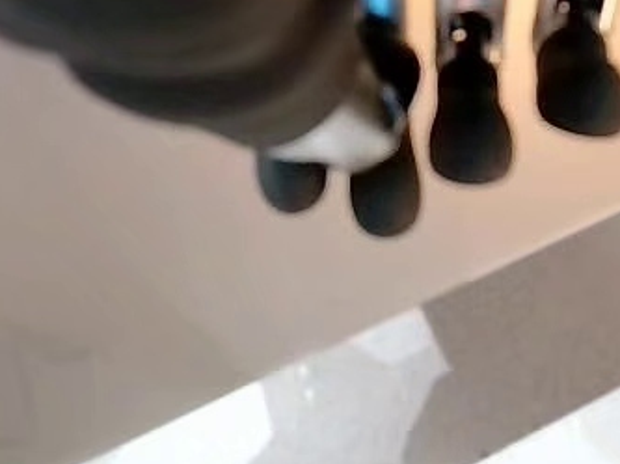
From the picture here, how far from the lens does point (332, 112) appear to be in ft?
0.251

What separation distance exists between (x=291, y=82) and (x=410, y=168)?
54 mm

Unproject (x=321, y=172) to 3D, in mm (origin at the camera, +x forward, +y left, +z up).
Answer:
(124, -3, 13)

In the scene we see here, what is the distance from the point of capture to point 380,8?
0.344 feet

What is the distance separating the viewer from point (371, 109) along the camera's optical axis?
0.083m

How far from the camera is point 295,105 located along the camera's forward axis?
0.233 feet

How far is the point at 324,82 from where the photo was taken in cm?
7.0

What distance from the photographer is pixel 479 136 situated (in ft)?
0.354

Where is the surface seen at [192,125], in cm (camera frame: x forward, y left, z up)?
(7.7, 1.5, 1.4)

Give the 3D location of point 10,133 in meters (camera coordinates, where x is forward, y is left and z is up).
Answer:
(0.185, 0.087, 0.030)

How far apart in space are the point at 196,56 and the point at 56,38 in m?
0.013

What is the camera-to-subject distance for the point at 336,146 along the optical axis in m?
0.085

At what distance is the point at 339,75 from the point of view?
7.1 cm

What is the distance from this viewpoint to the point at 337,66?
0.070 m
